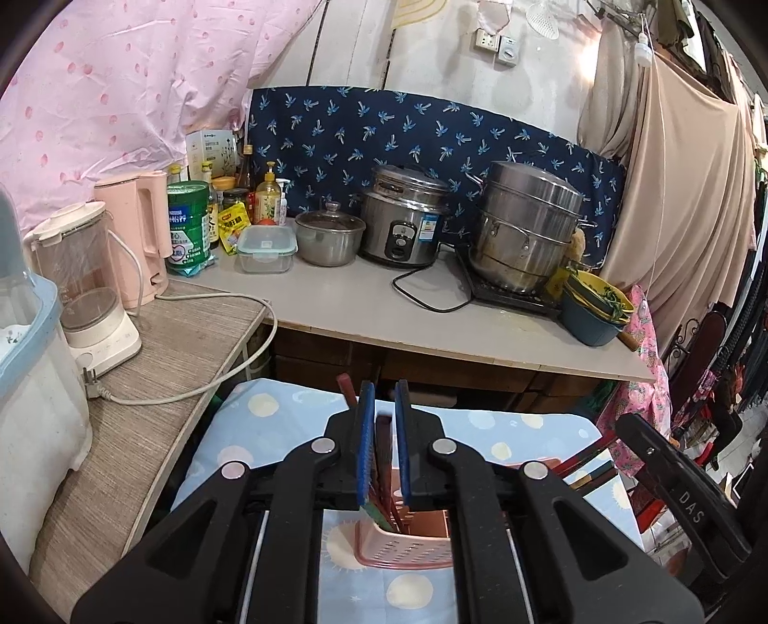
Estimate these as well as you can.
After rotating the image 360 degrees, is the pink kettle on the left or right of the rice cooker?
A. right
B. left
=> B
From the viewpoint of someone standing in front of the camera but facing toward the lens, on which side, left or right, does the pink kettle sit relative to the rice cooker?
A. left
B. right
=> B
Say the steel steamer pot at 523,226 is blown leftward. Does it drift toward the edge or the middle of the image?
A. the middle
B. the edge
=> A
